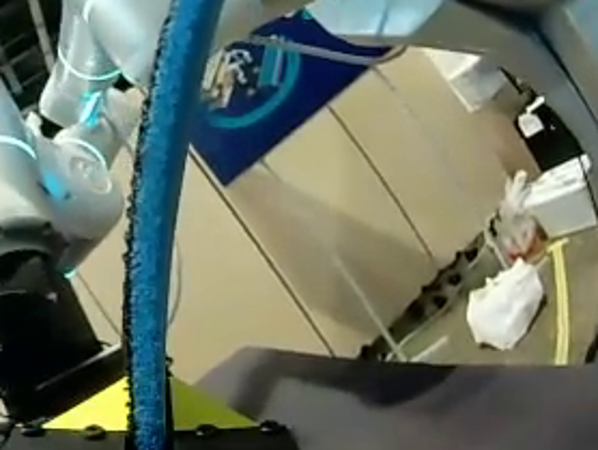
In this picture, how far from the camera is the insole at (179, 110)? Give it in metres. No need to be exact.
around 0.07 metres

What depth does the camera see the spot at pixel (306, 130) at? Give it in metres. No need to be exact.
around 2.42 metres

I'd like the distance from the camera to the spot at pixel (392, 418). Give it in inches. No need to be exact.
around 16 inches

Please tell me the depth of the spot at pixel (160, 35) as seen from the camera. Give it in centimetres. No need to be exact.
around 34 centimetres

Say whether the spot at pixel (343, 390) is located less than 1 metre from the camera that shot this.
yes

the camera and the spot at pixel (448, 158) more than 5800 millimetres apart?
no

